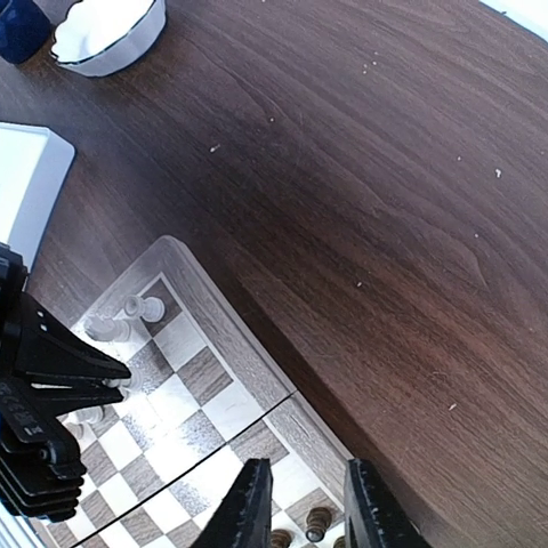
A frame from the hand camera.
**Question:** Along the approach axis, how far is the dark square near x=202, y=373 ahead of the jaws? Answer in a sentence.
**Answer:** The forward offset of the dark square near x=202, y=373 from the gripper's fingertips along the gripper's axis is 134 millimeters.

**Question:** Which side of the fingers is the dark square near x=202, y=373 on, and how far over? Answer in a sentence.
**Answer:** The lateral offset of the dark square near x=202, y=373 from the gripper fingertips is 67 millimeters left.

